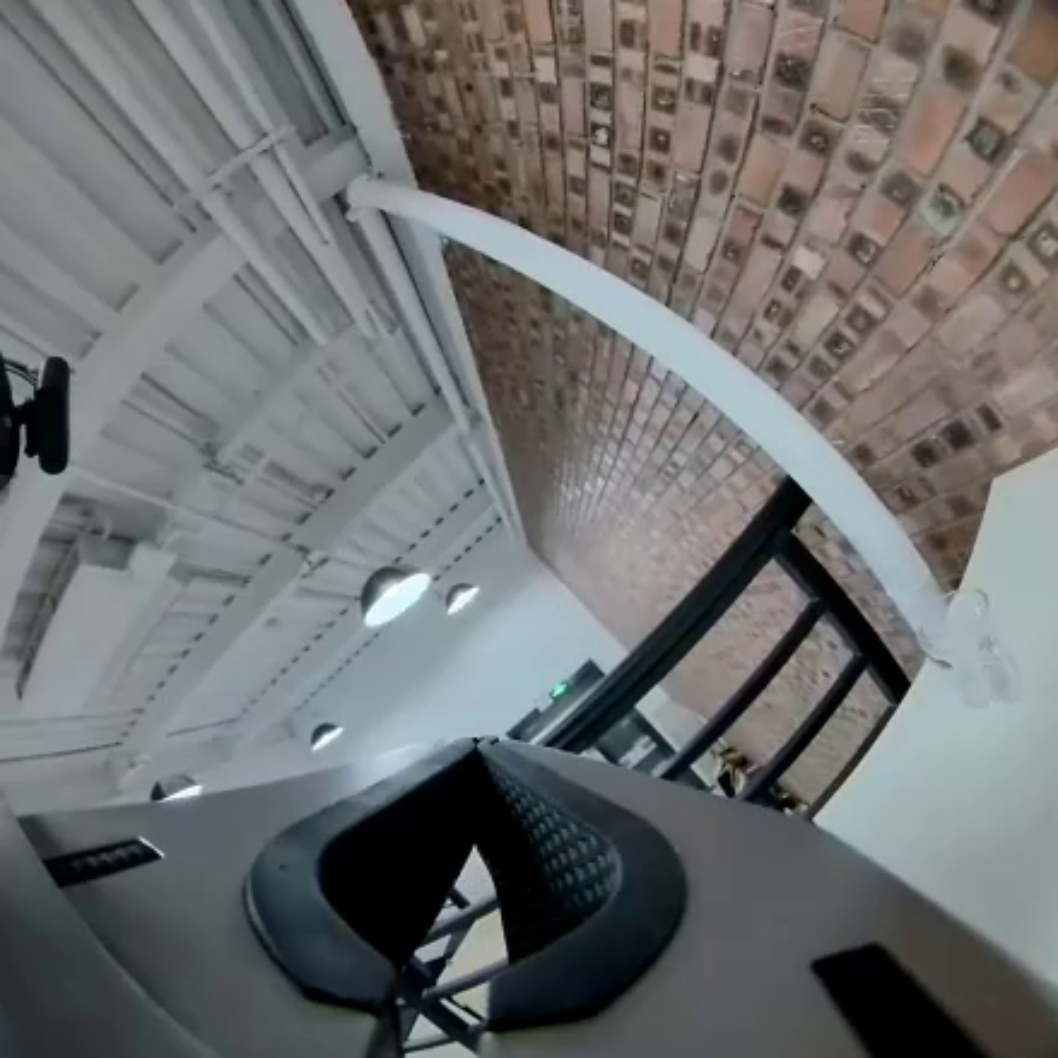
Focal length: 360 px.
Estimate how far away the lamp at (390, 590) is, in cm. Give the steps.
Actual span ≈ 46.0 cm
Endpoints: (363, 618), (413, 568)
Span in the image = √((413 - 363)² + (618 - 568)²) = 71 px
Depth = focal length · actual span / span in the image = 360 · 46.0 / 71 = 233.2 cm
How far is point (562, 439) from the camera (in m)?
1.83
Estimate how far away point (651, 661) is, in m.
0.67
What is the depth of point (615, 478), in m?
1.65
